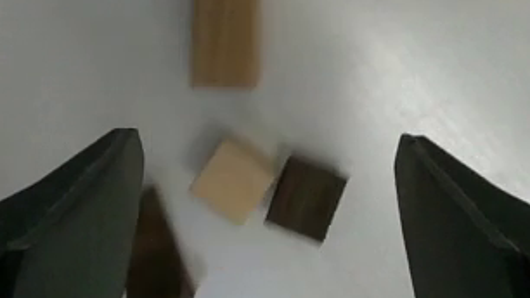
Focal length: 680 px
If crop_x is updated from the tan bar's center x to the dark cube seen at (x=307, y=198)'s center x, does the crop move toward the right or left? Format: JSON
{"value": "right"}

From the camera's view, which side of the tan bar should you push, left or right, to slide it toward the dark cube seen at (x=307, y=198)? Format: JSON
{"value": "left"}

